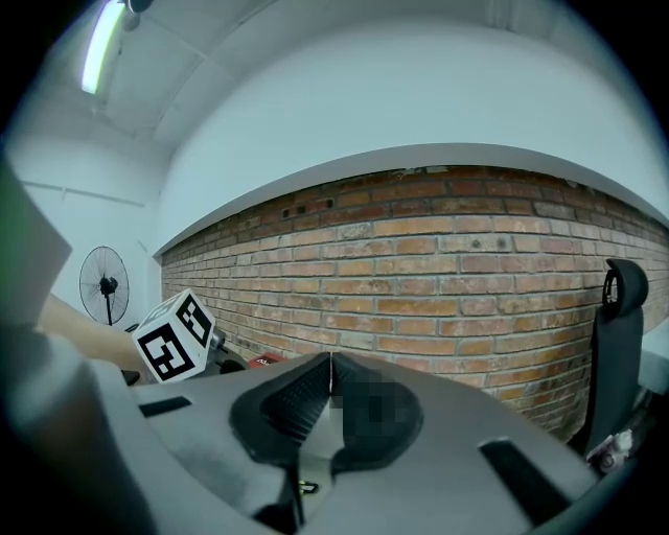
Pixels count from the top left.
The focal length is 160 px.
What is the depth value of the surface at (192, 286)? Reply in plain English.
About 925 millimetres.
ok so the surface at (236, 323) and the surface at (329, 175), which one is further away from the camera in this shot
Reply in plain English.
The surface at (236, 323) is the farther one.
From this vantage point, how far off is the surface at (424, 287)? Reply in plain English.
The depth is 396 millimetres.
